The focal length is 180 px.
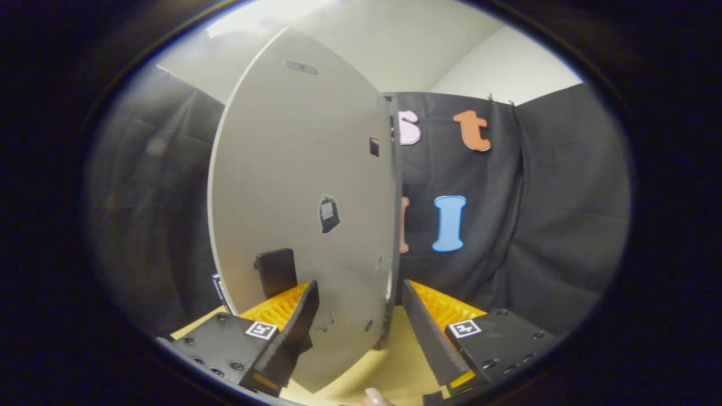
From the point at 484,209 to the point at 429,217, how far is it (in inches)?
10.54

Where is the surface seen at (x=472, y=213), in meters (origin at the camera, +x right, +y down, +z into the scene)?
(0.482, 0.018, 0.739)

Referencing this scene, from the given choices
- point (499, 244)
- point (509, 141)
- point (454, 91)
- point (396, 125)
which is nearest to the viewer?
point (396, 125)

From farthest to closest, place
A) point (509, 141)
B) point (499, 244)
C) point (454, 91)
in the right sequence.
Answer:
1. point (454, 91)
2. point (499, 244)
3. point (509, 141)

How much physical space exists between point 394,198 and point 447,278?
0.670 meters

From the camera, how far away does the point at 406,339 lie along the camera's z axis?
0.548 metres

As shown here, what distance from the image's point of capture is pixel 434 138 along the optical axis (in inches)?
28.83

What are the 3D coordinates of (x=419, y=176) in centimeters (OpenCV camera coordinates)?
(23.3, -17.1, 76.8)

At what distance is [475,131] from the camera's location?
672mm

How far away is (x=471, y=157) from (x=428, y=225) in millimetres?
406

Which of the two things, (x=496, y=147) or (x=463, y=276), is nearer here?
(x=496, y=147)

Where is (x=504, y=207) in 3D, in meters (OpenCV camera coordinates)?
(0.630, -0.017, 0.670)

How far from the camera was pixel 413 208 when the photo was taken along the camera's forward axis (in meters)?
0.792

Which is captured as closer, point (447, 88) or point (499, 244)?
point (499, 244)

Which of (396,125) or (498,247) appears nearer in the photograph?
(396,125)

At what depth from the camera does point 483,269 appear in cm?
75.9

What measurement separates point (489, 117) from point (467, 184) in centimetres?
42.1

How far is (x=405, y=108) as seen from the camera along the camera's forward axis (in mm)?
742

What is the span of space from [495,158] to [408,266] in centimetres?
71.5

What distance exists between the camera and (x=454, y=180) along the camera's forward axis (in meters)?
0.737

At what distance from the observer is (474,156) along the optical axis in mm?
698

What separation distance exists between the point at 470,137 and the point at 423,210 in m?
0.450

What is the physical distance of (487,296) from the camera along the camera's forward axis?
0.783m
